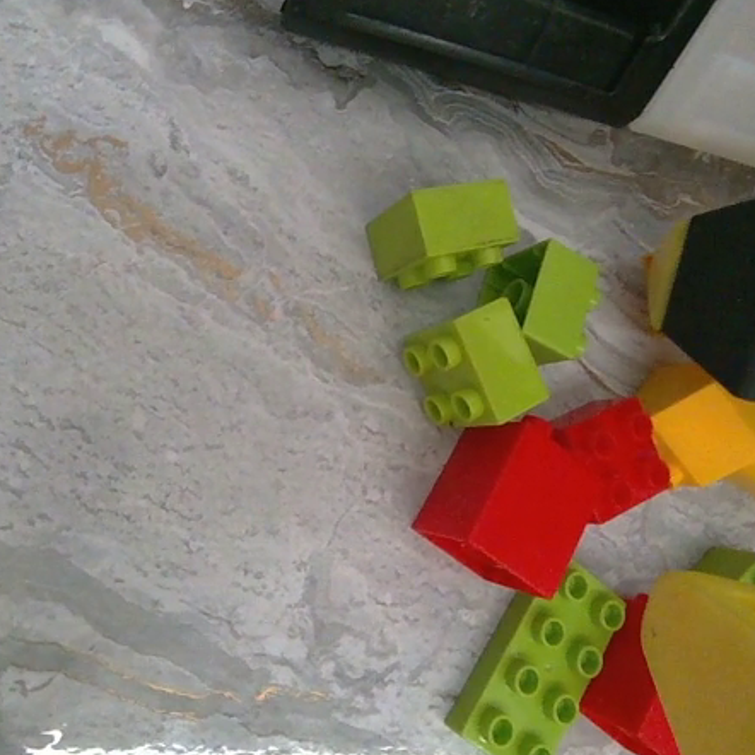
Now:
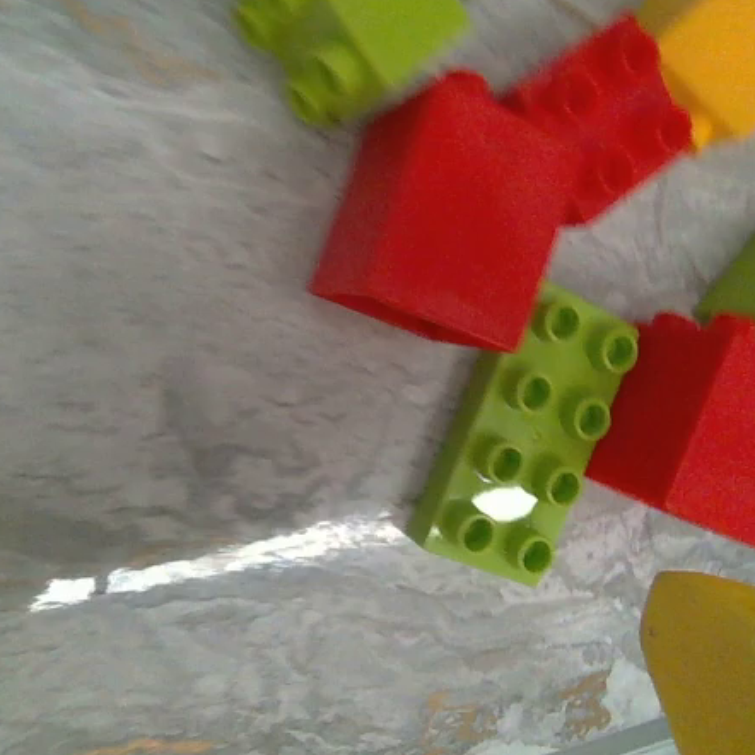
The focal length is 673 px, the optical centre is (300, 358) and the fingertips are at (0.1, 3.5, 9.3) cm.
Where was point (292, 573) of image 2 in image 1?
[362, 734]
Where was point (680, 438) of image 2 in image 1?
[650, 687]
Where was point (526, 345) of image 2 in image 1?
[554, 597]
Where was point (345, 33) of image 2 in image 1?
[480, 387]
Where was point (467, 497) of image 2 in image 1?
[497, 701]
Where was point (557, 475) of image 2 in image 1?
[561, 699]
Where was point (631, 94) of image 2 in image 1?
[634, 448]
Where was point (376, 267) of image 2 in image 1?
[475, 526]
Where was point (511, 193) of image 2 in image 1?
[559, 498]
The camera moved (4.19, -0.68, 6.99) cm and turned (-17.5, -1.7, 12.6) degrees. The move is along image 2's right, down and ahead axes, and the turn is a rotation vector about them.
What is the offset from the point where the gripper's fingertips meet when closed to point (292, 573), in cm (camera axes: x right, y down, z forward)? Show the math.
In image 1: (362, 734)
Lens distortion: small
With the camera's turn undone = (362, 734) rotated by (17.5, 1.7, -12.6) degrees = (426, 478)
Parallax in x = 426 - 292 = 134 px
Pixels from centre = 426 - 300 = 126 px
Depth = (focal length * move right - pixels from centre * move ahead) / parallax = (673 * 4.19 - 126 * 6.99) / 134 = (2819.87 - 880.74) / 134 = 1939.13 / 134 = 14.5 cm
Right of the camera = (x - centre x) * depth / focal length = (292 - 300) * 14.5 / 673 = -0.2 cm
Down from the camera = (y - centre y) * depth / focal length = (573 - 358) * 14.5 / 673 = 4.6 cm
Offset = (right, down, depth) - fingertips = (-0.2, 4.6, 14.5) - (0.1, 3.5, 9.3) = (-0.3, 1.1, 5.2) cm
Between the fingers? no
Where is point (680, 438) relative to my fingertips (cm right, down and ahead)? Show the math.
In image 1: (650, 687)
Lens distortion: too large to triangulate
Depth by eye ≈ 13.4 cm
Right of the camera = (x - centre x) * depth / focal length = (680 - 300) * 13.4 / 673 = 7.6 cm
Down from the camera = (y - centre y) * depth / focal length = (438 - 358) * 13.4 / 673 = 1.6 cm
Offset = (right, down, depth) - fingertips = (7.6, 1.6, 13.4) - (0.1, 3.5, 9.3) = (7.5, -1.9, 4.1) cm
Between the fingers? no
